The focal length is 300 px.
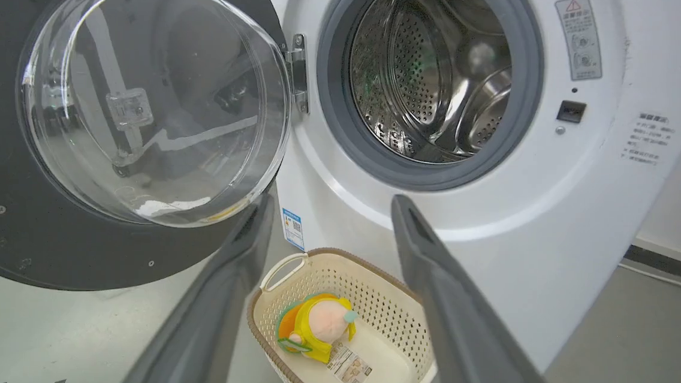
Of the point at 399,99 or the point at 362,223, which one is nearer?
the point at 362,223

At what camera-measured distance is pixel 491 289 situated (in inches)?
17.82

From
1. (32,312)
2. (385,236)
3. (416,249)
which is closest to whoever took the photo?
(416,249)

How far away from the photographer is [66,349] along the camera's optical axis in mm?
577

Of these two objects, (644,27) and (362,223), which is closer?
(644,27)

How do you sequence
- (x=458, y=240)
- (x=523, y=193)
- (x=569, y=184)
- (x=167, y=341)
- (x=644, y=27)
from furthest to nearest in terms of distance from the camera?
(x=458, y=240) > (x=523, y=193) > (x=569, y=184) > (x=644, y=27) > (x=167, y=341)

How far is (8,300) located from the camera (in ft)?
2.216

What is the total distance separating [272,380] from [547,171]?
0.554 metres

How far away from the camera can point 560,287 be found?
0.386 meters

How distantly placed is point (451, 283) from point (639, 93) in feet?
1.075

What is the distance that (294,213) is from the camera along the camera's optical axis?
71.6 centimetres

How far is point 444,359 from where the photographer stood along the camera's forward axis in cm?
6.9

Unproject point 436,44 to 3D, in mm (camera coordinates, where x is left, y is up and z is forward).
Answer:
(-231, 358, 715)

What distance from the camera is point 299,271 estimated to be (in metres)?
0.587

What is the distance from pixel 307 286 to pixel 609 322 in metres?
0.650

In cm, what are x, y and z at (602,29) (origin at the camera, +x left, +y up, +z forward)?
(-24.6, 15.2, 27.4)

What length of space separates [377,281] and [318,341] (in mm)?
154

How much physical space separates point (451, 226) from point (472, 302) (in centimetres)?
42.4

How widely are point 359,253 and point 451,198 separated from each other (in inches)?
9.53

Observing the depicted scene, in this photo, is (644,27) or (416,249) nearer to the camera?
(416,249)

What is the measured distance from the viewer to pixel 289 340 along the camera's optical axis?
478mm

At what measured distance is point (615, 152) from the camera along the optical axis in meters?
0.294

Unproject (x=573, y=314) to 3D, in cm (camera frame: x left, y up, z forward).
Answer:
(-30.2, -16.1, 39.1)
